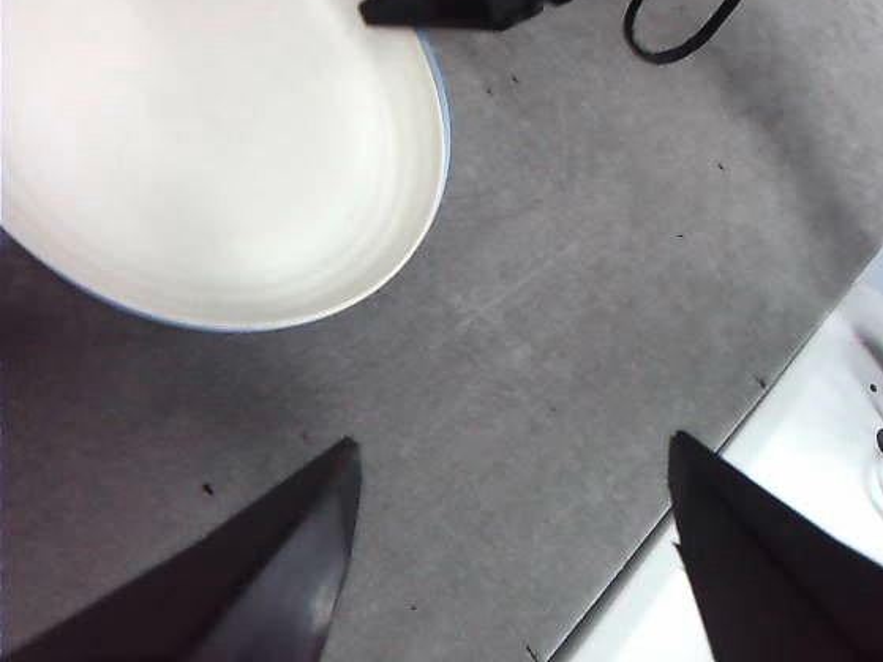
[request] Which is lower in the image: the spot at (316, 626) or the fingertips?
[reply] the spot at (316, 626)
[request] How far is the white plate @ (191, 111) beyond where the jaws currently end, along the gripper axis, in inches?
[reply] 7.1
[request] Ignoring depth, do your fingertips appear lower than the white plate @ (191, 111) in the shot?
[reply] yes
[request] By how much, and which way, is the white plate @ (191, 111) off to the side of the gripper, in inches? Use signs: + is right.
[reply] -5.0
